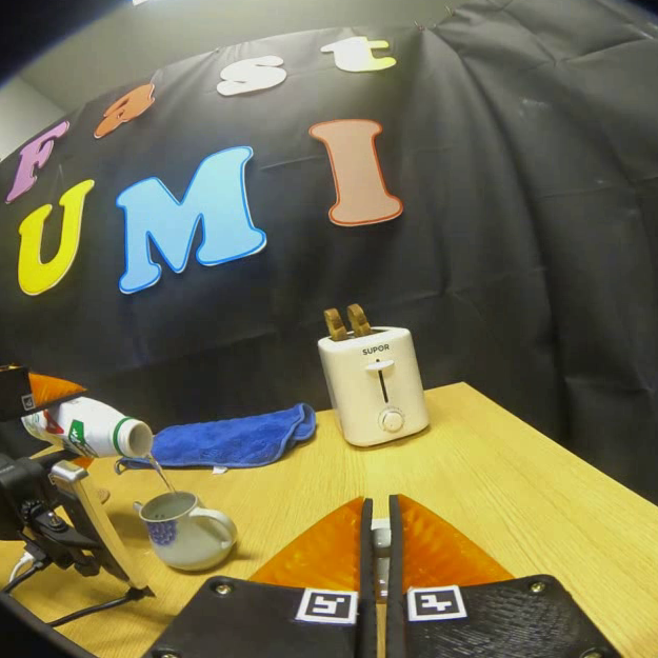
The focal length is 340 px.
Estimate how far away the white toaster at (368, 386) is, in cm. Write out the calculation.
Real size ~ 12.4 cm
Opposite edges: (330, 395), (419, 375)
Apparent size = sqrt((419 - 330)**2 + (395 - 375)**2) = 91 px
Depth = focal length * real size / apparent size = 340 * 12.4 / 91 = 46.3 cm
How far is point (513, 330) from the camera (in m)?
0.623
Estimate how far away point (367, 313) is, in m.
0.695
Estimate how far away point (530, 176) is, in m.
0.517
